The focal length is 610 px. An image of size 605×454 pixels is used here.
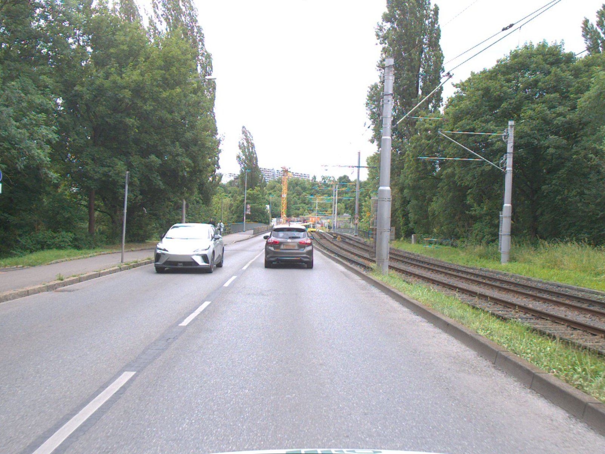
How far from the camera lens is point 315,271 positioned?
20272 millimetres

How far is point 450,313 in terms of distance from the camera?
999 centimetres

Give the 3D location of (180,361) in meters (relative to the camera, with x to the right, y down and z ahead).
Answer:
(-1.34, 1.42, 6.76)

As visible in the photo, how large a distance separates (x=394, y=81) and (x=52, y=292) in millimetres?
12220

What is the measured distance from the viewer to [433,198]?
50704 millimetres

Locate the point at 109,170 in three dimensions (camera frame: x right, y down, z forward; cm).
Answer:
(-868, -243, 2743)

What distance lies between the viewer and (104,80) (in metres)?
27.1

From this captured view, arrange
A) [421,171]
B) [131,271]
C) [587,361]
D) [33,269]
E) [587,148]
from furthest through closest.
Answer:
[421,171] > [587,148] > [131,271] > [33,269] > [587,361]

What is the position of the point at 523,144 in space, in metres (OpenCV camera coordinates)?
(12.56, -4.48, 34.75)

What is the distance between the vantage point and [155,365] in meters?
6.61

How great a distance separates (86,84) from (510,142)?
21055 millimetres

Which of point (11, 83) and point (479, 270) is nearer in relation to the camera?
point (11, 83)

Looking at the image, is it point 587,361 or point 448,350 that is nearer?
point 587,361

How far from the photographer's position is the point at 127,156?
2981cm

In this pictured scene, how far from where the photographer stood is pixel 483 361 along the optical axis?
23.2 feet

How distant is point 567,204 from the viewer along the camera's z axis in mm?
33938

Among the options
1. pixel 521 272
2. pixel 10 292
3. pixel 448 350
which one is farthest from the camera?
pixel 521 272

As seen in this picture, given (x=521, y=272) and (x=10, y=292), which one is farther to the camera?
(x=521, y=272)

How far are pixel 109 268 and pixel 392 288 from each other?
905 cm

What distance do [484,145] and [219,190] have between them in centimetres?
4143

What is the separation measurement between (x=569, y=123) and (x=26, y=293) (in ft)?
96.2

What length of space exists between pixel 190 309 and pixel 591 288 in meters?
16.0

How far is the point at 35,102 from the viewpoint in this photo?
23243mm
